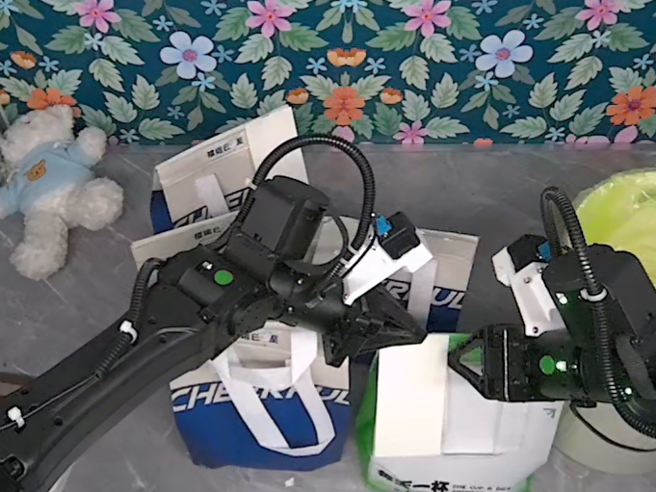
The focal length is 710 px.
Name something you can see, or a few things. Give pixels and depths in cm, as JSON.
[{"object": "white teddy bear blue shirt", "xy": [52, 182], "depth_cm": 107.8}]
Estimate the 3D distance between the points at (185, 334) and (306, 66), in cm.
70.0
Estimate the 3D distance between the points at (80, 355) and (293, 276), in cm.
21.1
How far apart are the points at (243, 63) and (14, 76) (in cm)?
37.8
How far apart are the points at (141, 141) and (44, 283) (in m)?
0.325
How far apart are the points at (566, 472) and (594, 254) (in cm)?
46.2
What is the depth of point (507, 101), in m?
1.194
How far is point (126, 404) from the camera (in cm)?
50.6
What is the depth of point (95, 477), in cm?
87.6
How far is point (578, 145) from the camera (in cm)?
126.8
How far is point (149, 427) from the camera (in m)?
0.912
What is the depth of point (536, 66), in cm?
113.8
